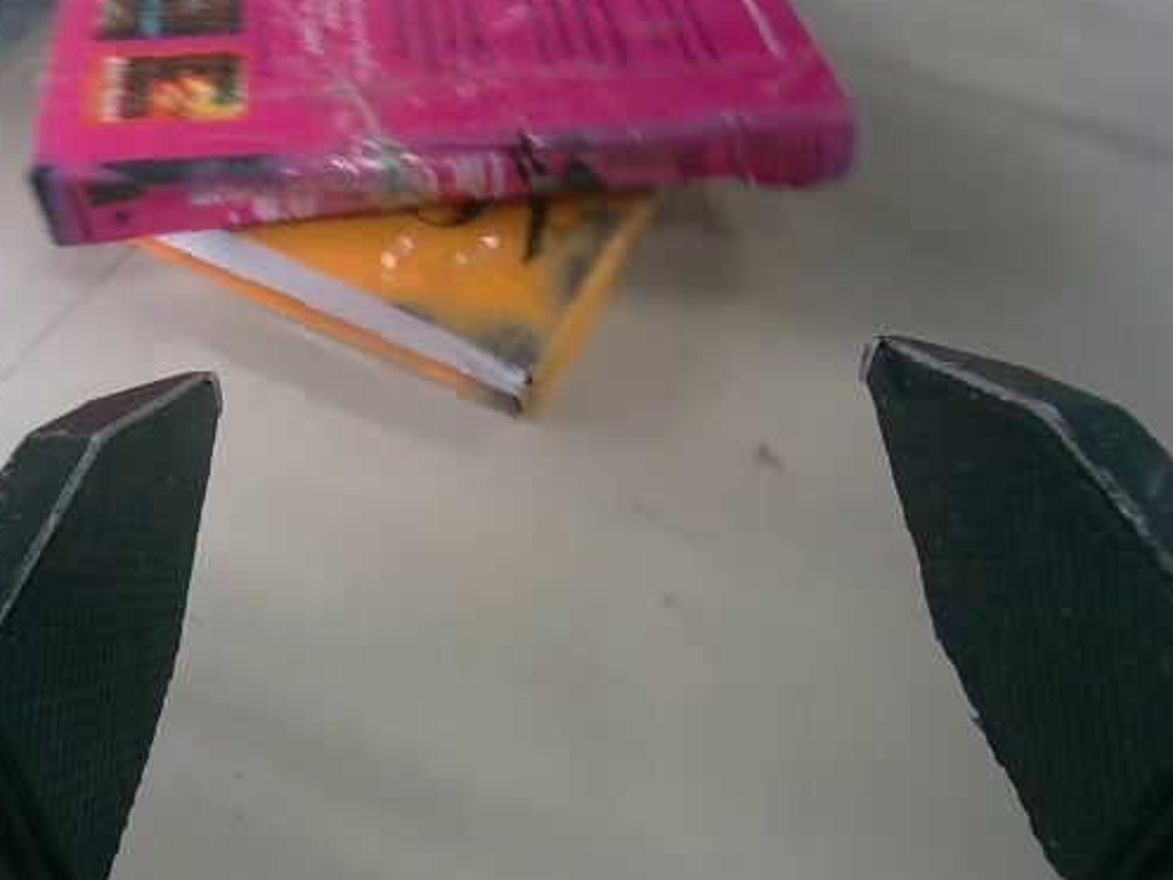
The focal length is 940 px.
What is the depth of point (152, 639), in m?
0.079
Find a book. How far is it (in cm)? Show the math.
Location: (500, 34)
Endpoints: (51, 68), (791, 10)
Size in pixels = sqrt((791 - 51)**2 + (68 - 10)**2) = 742 px
True size ~ 20.5 cm
Depth = focal length * true size / size in pixels = 940 * 20.5 / 742 = 26.0 cm
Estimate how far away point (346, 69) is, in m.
0.243
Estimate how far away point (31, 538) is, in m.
0.064
